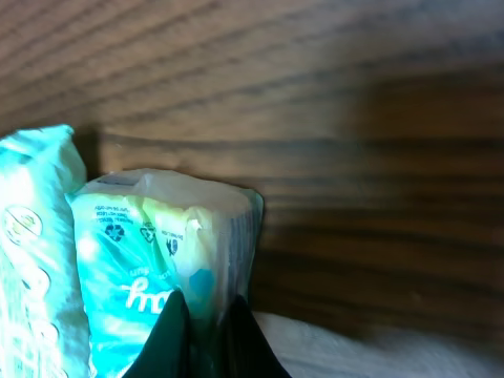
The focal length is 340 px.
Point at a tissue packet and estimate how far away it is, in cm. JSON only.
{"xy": [167, 224], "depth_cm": 8.2}
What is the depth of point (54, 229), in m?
0.105
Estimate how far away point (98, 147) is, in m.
0.117
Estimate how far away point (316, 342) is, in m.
0.096
